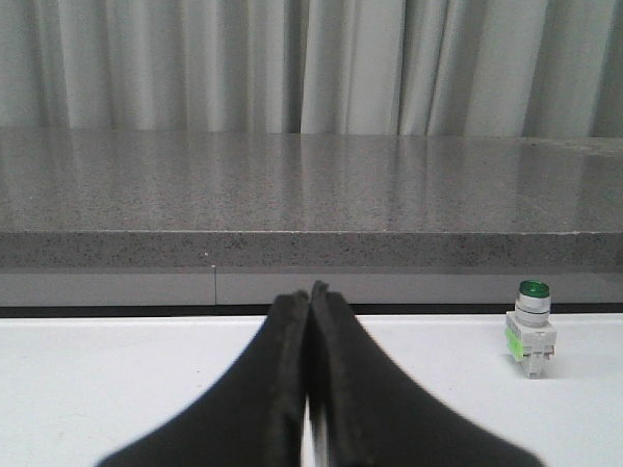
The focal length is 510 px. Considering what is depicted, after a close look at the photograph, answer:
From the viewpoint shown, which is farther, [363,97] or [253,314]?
[363,97]

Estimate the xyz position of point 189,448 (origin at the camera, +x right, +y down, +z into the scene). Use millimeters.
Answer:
(-15, 26, 63)

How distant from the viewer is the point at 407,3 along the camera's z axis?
104.7 cm

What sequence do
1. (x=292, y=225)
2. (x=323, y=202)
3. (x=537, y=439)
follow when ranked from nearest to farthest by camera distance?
(x=537, y=439) → (x=292, y=225) → (x=323, y=202)

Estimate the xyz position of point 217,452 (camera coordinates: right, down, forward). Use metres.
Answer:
(-0.011, 0.026, 0.062)

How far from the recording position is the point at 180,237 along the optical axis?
1.671ft

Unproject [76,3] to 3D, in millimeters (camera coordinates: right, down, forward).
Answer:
(-475, -464, 1014)

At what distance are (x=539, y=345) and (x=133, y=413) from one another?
336 mm

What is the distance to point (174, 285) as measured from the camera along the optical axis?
53.6cm

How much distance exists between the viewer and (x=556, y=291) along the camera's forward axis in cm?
56.6

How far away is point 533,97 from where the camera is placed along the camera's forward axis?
116.3 cm

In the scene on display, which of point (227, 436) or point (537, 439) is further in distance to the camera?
point (537, 439)

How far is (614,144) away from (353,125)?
1.815 ft

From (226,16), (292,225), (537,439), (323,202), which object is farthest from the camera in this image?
(226,16)

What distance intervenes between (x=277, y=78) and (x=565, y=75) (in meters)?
0.654

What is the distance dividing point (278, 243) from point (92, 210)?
0.217 meters

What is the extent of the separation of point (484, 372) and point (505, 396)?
3.2 centimetres

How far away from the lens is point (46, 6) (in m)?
1.026

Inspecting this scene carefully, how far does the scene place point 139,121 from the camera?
1.108 metres

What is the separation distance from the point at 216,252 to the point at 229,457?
46.5 cm

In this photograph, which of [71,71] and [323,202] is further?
[71,71]

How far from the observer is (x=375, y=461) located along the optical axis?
2.34 inches

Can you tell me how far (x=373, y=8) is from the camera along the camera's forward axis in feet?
3.394
